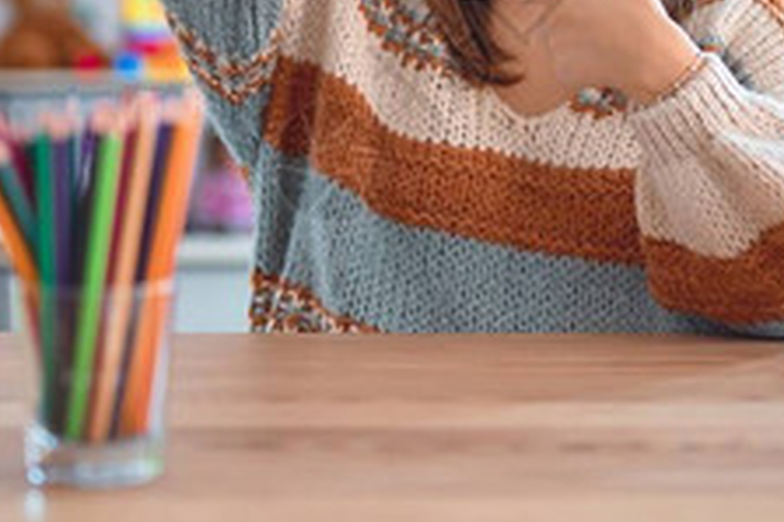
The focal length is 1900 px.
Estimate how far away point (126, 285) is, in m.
0.824
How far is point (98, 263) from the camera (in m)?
0.819
